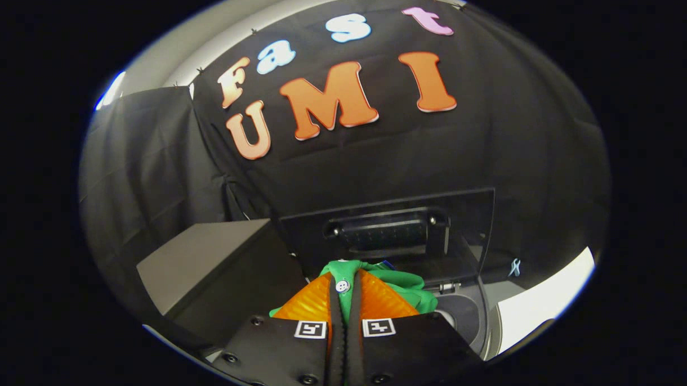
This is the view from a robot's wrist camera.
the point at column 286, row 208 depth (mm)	1030
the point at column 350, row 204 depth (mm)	864
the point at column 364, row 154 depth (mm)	735
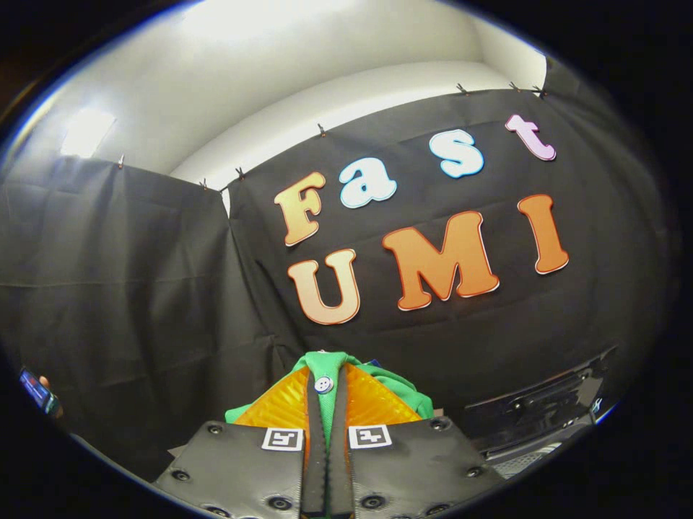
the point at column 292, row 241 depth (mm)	1097
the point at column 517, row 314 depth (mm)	656
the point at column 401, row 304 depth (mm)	851
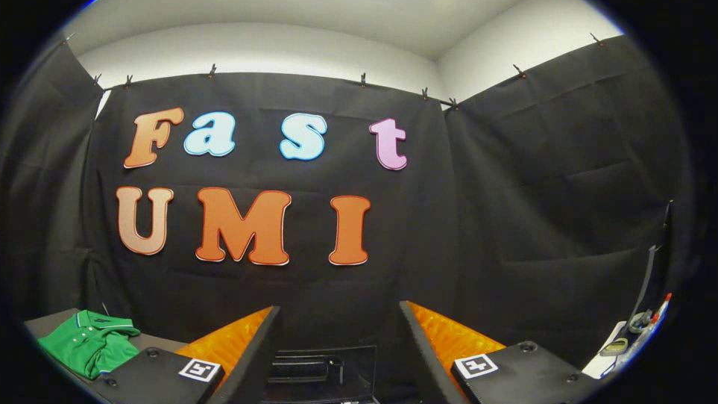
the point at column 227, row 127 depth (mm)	931
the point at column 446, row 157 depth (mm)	1257
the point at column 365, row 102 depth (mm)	1190
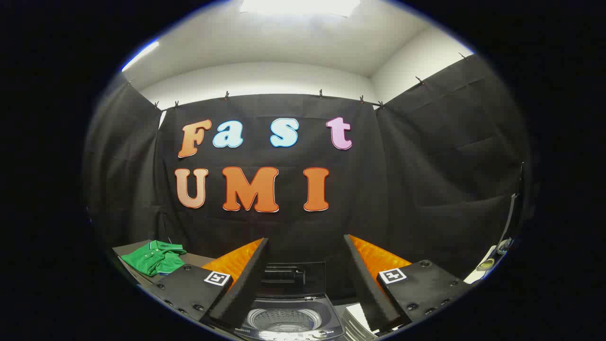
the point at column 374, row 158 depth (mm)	1107
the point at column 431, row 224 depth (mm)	689
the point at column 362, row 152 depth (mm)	1104
